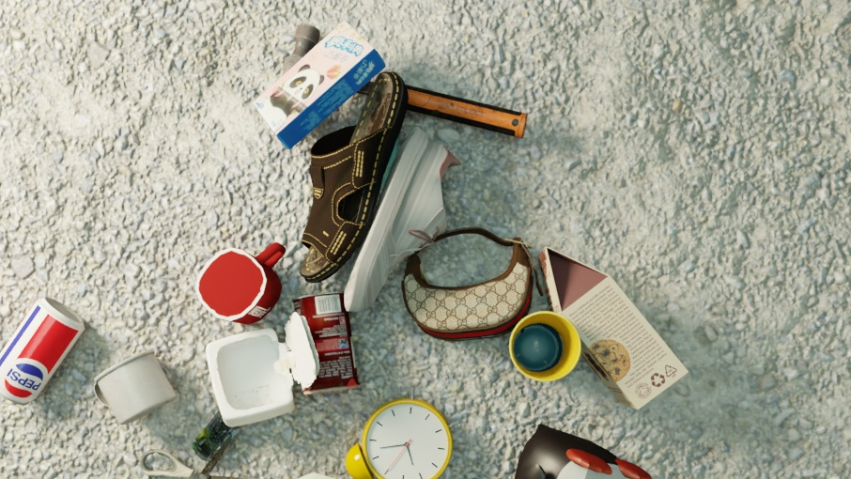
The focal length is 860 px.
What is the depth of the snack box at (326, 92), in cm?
103.7
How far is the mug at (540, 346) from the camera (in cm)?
101.0
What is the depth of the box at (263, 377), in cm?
104.2
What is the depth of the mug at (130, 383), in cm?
110.7
